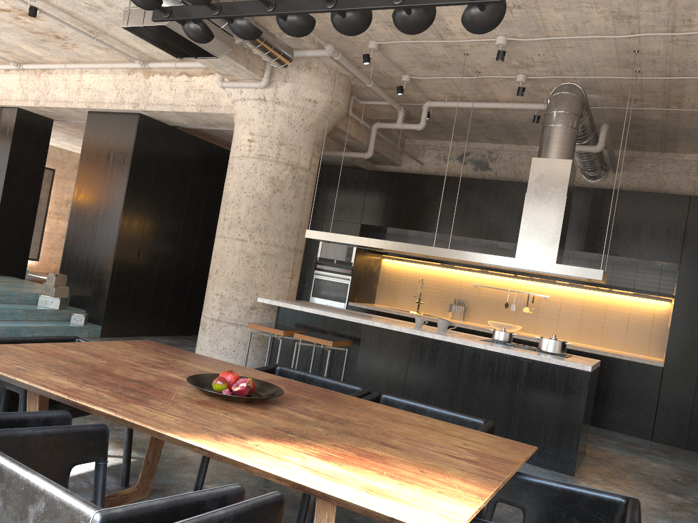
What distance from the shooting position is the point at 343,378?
653 cm

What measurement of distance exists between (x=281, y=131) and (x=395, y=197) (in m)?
2.72

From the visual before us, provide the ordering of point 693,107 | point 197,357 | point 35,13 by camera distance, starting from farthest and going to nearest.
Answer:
point 693,107 > point 35,13 > point 197,357

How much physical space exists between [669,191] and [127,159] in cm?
740

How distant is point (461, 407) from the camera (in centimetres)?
560

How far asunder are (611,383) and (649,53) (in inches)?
159

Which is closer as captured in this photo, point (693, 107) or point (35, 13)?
point (35, 13)

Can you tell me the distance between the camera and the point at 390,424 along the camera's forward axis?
2657mm

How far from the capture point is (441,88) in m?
7.35

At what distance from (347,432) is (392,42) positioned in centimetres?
474

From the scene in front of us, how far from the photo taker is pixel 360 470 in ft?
6.44

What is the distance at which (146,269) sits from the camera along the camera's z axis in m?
8.51

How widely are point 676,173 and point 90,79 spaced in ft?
26.9

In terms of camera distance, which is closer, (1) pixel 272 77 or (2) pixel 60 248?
(1) pixel 272 77

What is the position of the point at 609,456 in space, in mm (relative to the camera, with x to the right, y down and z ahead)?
(2625, 1972, 6103)

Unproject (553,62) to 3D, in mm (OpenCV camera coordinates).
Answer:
(2040, -1978, 6019)

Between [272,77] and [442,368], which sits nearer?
[442,368]

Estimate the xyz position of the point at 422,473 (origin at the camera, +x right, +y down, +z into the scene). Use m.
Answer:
(0.25, 0.72, 2.04)

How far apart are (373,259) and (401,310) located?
3.16 ft

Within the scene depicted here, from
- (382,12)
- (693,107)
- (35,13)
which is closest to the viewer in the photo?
(382,12)

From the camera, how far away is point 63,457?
6.66 ft

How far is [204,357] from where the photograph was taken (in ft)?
11.5

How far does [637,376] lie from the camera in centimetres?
743
